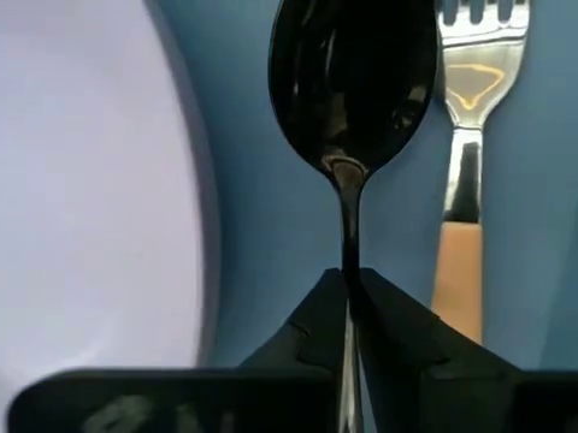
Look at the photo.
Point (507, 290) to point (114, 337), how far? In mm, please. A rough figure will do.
140
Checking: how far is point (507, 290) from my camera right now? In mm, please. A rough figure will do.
97
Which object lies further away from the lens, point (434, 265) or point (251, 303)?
point (251, 303)
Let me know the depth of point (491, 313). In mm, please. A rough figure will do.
100
